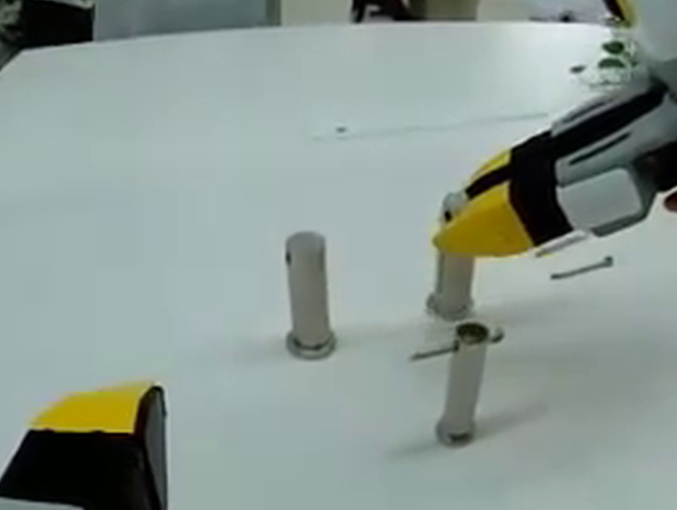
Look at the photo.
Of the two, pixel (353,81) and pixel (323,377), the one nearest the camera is pixel (323,377).
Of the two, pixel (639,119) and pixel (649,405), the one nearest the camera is pixel (639,119).
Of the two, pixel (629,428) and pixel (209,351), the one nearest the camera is pixel (629,428).
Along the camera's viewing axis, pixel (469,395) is 21.9 centimetres out.
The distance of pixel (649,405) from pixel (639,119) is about 14.7 centimetres.
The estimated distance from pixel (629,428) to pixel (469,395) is 8.8 centimetres.
